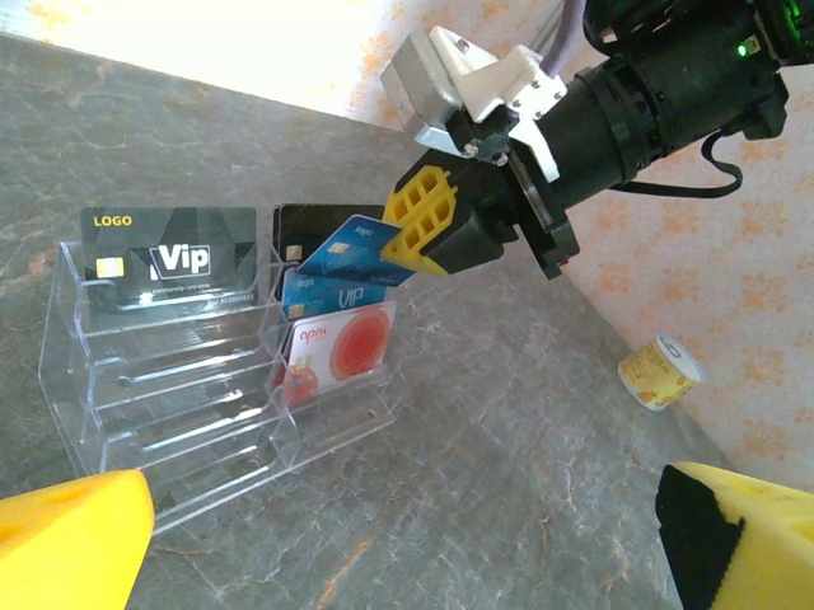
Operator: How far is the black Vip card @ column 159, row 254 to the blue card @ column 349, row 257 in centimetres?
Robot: Approx. 9.7 cm
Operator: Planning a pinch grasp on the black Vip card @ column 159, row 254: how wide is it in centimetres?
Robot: Approx. 4.5 cm
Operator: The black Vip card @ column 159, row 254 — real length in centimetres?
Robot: Approx. 8.3 cm
